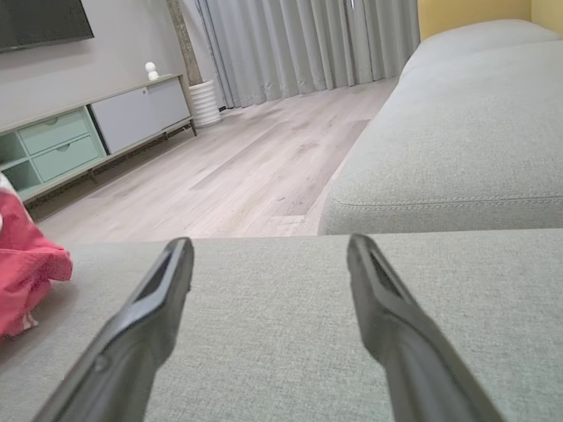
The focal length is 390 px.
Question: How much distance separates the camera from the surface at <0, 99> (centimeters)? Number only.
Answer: 208.0

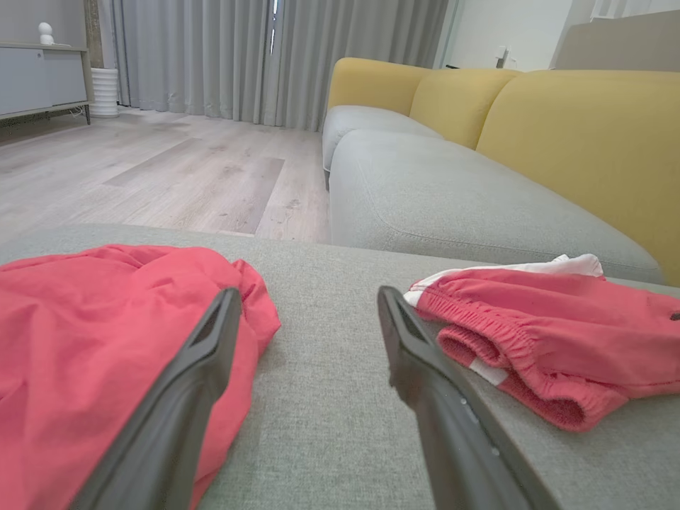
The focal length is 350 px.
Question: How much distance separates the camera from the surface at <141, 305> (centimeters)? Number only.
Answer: 17.3

